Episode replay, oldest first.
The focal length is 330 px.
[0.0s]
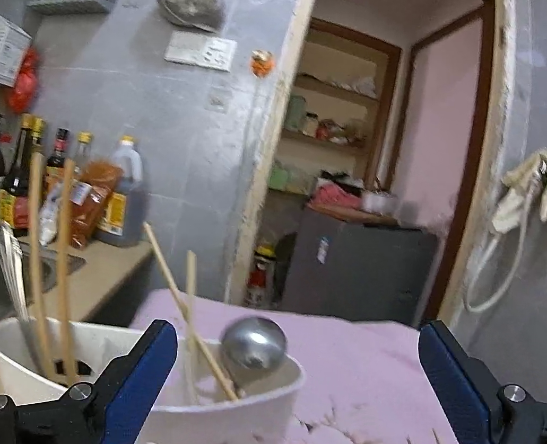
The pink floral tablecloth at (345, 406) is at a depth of 32 cm.
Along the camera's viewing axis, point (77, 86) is 71 cm out.
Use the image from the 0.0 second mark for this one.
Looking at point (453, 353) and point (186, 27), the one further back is point (186, 27).
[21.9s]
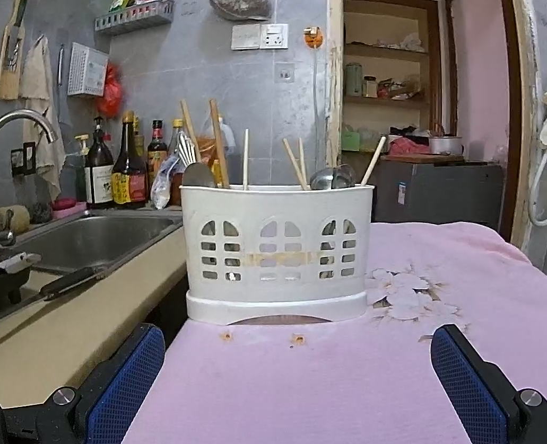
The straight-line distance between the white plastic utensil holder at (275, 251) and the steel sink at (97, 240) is 67 cm.
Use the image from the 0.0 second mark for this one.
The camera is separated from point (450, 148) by 135 cm.
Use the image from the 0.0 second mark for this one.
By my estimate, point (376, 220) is 129 cm from the camera.
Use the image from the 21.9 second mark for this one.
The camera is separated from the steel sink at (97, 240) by 76 cm.
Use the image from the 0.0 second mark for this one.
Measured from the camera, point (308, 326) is 51 cm away.
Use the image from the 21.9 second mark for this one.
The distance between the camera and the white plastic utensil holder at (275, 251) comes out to 29 cm.
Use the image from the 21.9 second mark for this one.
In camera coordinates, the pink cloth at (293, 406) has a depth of 19 cm.
